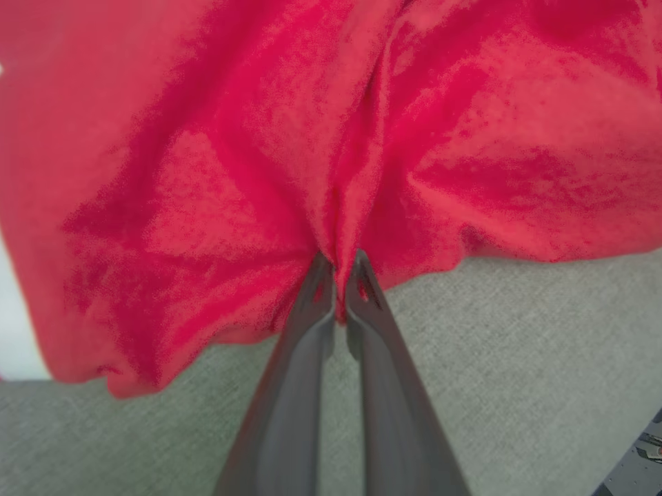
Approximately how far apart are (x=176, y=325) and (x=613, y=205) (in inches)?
6.20

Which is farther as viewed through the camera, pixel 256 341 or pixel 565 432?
pixel 565 432

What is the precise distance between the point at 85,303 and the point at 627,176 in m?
0.185

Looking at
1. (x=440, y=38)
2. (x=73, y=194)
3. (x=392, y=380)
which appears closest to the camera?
(x=392, y=380)

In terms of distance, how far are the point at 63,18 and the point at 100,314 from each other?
82 millimetres

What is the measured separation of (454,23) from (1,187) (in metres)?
0.145

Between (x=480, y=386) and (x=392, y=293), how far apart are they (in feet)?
0.152

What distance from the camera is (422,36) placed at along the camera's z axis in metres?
0.108

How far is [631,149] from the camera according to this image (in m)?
0.119

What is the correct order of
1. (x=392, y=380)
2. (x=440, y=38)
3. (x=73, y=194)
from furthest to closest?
(x=440, y=38) → (x=73, y=194) → (x=392, y=380)

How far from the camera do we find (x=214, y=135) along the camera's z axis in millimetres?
98

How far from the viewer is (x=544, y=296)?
0.125 metres

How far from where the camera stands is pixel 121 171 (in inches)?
3.52

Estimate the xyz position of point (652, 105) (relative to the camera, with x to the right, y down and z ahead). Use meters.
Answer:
(0.123, -0.054, 0.122)

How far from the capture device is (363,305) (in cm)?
8.1

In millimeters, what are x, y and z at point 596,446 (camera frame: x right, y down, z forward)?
(102, 76, 128)

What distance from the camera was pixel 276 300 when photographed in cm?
9.9

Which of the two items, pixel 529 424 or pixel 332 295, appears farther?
pixel 529 424

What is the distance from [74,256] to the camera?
89 mm

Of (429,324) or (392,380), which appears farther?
(429,324)

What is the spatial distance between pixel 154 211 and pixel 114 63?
0.133 feet

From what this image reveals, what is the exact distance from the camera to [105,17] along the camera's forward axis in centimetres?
8.6

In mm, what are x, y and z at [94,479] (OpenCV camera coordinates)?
(-66, 65, 91)
